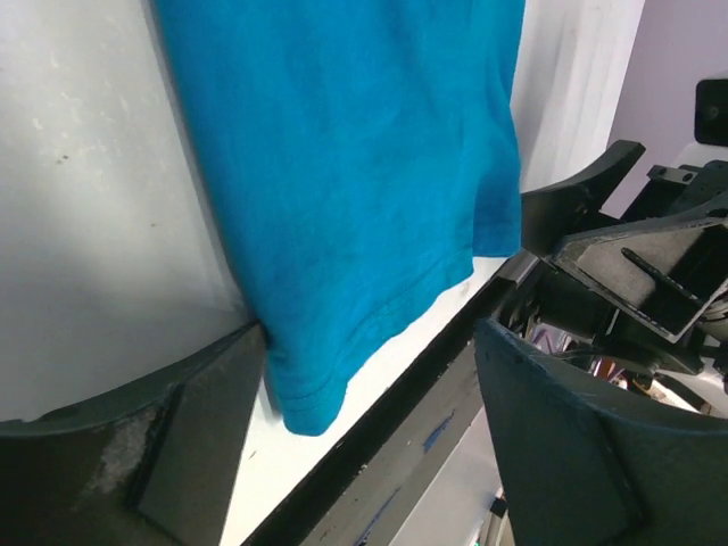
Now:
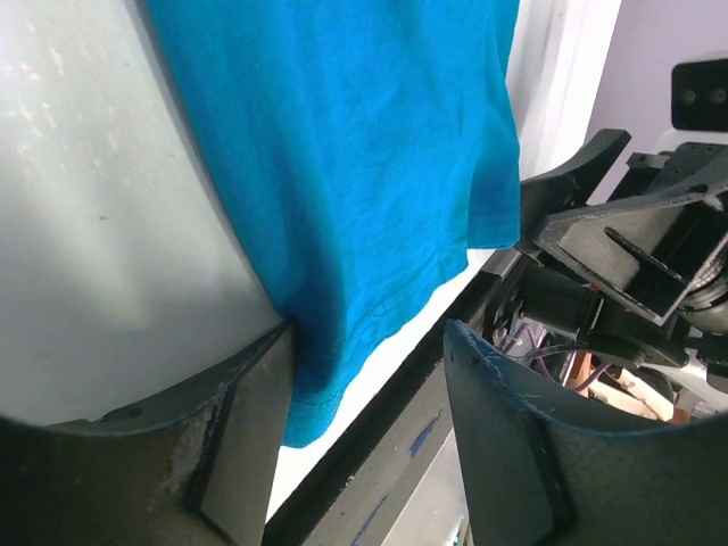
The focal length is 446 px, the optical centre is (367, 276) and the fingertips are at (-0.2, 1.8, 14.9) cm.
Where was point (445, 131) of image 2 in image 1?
[446, 147]
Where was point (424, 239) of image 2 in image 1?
[429, 246]
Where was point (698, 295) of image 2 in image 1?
[715, 305]
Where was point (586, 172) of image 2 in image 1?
[599, 182]
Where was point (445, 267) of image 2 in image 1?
[450, 273]
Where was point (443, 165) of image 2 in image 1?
[445, 178]
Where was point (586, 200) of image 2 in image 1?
[599, 208]
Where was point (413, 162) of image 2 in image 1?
[415, 174]
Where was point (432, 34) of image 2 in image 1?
[432, 62]
